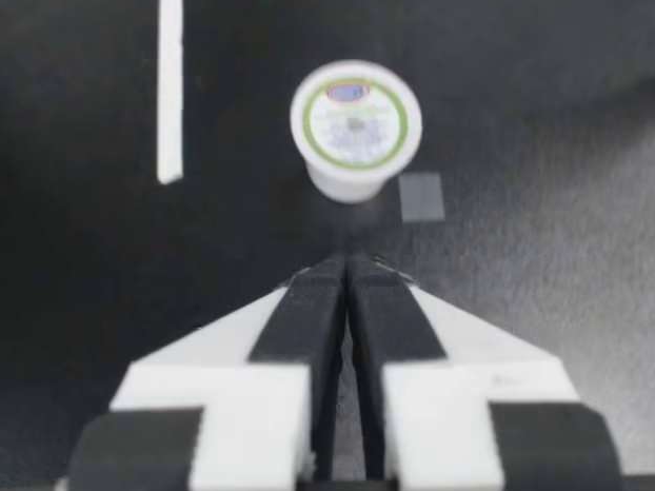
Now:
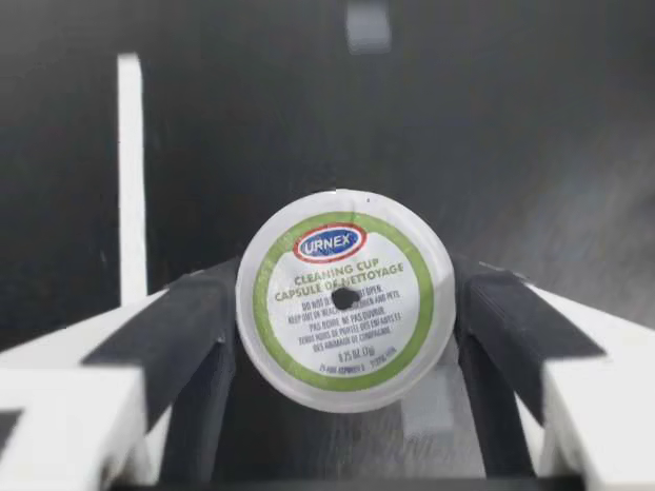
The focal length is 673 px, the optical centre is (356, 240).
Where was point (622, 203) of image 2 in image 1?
[604, 50]
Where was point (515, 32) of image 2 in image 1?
out of view
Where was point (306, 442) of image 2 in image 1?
[317, 220]
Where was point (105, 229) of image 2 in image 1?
[147, 30]
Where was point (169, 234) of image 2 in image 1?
[203, 39]
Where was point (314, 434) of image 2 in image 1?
[323, 215]
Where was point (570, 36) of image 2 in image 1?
out of view
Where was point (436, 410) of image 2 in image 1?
[429, 205]
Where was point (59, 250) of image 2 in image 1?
[106, 44]
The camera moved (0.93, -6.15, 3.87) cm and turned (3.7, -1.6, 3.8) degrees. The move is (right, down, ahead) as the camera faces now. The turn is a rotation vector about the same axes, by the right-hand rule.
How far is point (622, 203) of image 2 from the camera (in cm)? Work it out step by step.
In image 1: (604, 50)
Lens distortion: small
Corrected for the turn = (604, 50) rotated by (-3.7, 1.6, -3.8) degrees = (610, 78)
Shift in y = 78 − 203 = -125 px
Pixels from centre = 78 − 240 = -162 px
Depth = (focal length × move down − pixels from centre × move ahead) ÷ shift = (673 × (-6.15) − (-162) × 3.87) ÷ (-125) = (-4138.95 − (-626.94)) ÷ (-125) = -3512.01 ÷ (-125) = 28.1 cm
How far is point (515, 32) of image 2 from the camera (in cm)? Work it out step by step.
In image 1: out of view, so can't triangulate
Depth by eye ≈ 29.8 cm
